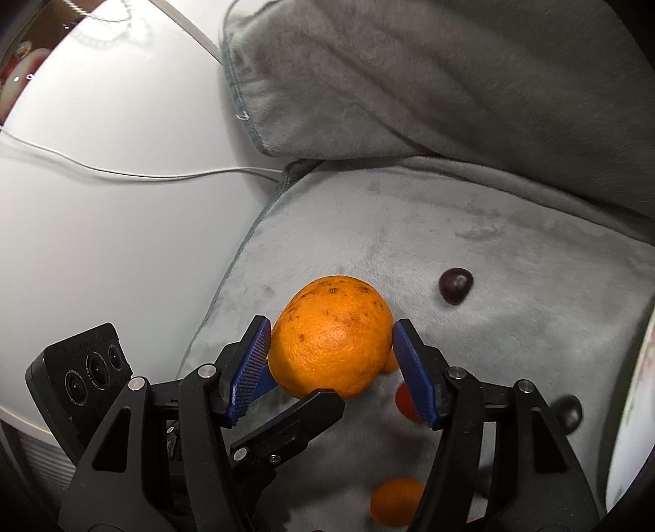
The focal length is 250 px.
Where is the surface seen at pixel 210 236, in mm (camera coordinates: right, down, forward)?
(-148, -27, 290)

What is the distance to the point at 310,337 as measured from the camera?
105mm

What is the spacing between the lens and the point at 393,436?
0.133m

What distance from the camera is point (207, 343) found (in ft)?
0.885

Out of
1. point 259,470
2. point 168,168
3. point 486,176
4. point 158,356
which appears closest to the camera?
point 259,470

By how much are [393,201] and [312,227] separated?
0.088 meters

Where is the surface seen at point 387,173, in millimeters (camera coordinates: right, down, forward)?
(58, -84, 236)

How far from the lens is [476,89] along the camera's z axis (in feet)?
0.346

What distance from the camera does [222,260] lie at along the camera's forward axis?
1.014 ft

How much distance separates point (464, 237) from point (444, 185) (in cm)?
5.5

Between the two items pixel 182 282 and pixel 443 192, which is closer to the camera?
pixel 443 192

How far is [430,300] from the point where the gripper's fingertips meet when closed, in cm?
7.8

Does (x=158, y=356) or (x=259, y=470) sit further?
(x=158, y=356)

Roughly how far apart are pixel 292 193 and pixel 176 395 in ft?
0.885

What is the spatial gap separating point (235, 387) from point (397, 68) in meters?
0.192

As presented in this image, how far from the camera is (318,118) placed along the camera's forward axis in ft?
0.726

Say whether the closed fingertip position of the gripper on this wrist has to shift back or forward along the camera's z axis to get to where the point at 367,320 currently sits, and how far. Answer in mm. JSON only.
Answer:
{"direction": "back", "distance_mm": 20}

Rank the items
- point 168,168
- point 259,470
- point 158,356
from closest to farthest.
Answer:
point 259,470, point 168,168, point 158,356

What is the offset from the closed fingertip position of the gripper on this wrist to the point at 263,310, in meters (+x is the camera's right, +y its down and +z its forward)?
(-0.068, 0.016, 0.117)

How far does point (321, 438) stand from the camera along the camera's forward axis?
0.155m

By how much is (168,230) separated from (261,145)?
0.473 feet

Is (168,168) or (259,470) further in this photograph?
(168,168)

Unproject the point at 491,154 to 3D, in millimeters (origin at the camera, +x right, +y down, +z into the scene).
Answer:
(126, -81, 154)

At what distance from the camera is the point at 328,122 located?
22.1 cm

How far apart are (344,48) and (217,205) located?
0.228 meters

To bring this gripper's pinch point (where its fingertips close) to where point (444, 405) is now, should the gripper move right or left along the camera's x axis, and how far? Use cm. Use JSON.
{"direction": "right", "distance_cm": 3.4}

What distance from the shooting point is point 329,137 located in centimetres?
23.2
